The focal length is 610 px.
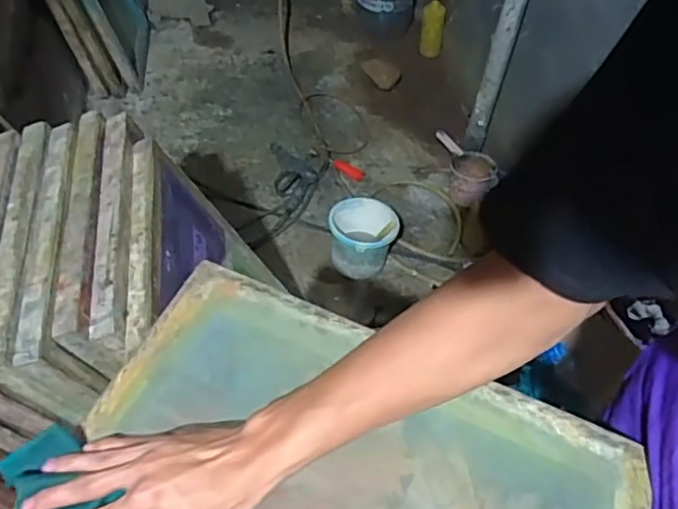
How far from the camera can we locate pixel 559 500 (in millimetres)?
499

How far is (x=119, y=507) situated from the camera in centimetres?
43.1

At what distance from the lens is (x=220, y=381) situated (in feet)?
1.75

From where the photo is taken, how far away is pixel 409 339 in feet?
1.36

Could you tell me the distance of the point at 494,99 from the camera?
179.8cm

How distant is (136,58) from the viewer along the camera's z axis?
235.8cm

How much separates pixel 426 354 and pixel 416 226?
1506 mm

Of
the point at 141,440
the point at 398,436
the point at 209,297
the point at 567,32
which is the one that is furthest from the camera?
the point at 567,32

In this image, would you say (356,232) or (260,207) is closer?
(356,232)

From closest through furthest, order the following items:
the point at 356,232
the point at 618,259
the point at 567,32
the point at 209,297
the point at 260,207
the point at 618,259, the point at 209,297, the point at 567,32, the point at 356,232, the point at 260,207

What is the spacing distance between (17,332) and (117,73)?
5.558 ft

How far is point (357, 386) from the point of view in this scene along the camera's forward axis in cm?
42.3

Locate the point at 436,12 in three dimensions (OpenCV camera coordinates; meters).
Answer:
(0.370, -0.917, 2.307)

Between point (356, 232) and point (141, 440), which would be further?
point (356, 232)

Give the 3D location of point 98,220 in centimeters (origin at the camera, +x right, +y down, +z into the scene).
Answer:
(-36.1, -5.1, 91.1)

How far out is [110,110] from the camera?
2250mm

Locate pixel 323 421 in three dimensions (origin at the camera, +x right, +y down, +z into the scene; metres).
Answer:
(-0.011, 0.117, 0.426)

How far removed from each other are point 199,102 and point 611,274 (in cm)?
211.8

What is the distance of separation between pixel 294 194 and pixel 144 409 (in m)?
1.45

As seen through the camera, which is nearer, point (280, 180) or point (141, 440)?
point (141, 440)

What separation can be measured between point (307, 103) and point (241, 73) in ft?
1.11

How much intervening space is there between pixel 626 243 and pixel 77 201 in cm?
82.1

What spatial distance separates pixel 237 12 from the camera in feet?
8.91
